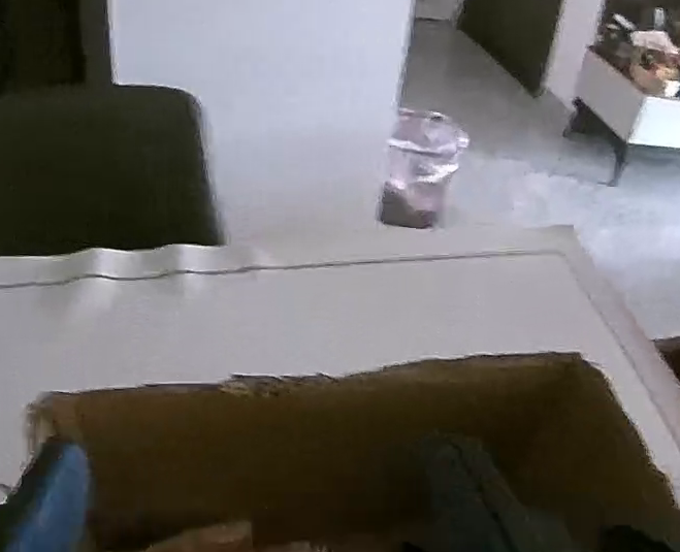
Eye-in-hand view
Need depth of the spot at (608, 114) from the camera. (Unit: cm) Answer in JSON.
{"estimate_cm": 212.7}
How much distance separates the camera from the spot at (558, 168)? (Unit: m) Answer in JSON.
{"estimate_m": 2.225}
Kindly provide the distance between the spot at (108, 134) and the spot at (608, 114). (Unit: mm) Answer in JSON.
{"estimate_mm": 2067}
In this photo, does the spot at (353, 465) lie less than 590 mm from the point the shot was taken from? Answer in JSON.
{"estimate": true}
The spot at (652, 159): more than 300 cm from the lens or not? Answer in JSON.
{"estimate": false}
